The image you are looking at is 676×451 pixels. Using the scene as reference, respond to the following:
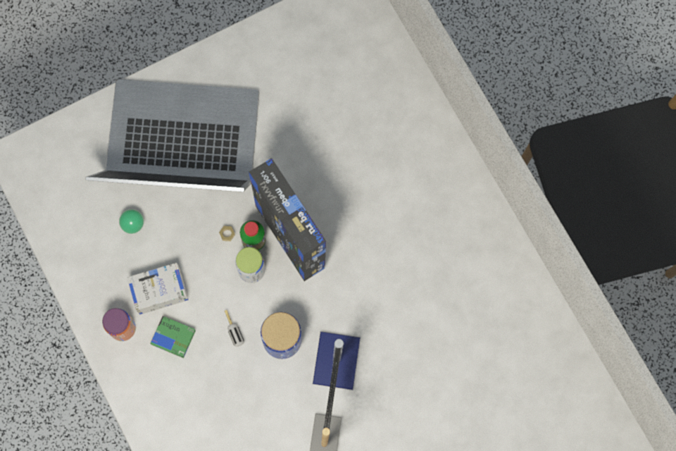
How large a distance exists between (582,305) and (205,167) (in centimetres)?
91.5

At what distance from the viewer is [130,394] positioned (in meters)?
2.68

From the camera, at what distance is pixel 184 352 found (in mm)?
2679

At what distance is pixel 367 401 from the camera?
2.68m

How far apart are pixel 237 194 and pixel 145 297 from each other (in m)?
0.33

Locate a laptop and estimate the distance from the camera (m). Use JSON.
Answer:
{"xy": [181, 135], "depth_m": 2.805}

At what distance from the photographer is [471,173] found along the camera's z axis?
9.221 ft

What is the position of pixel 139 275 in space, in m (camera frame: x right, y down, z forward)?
(-0.444, 0.112, 2.674)

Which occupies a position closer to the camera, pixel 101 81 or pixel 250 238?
pixel 250 238

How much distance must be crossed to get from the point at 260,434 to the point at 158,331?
0.32 metres

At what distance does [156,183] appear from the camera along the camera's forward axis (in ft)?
8.45

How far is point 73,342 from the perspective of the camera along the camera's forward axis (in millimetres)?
3462

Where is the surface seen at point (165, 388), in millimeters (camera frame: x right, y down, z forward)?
(-387, 365, 2681)

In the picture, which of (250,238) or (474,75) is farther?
(474,75)

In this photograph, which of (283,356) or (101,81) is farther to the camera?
(101,81)

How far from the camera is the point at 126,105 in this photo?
282.1cm

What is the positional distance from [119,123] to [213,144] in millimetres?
226

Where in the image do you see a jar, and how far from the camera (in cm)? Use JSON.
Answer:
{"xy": [119, 324], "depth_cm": 260.0}

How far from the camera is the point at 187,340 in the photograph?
105.48 inches
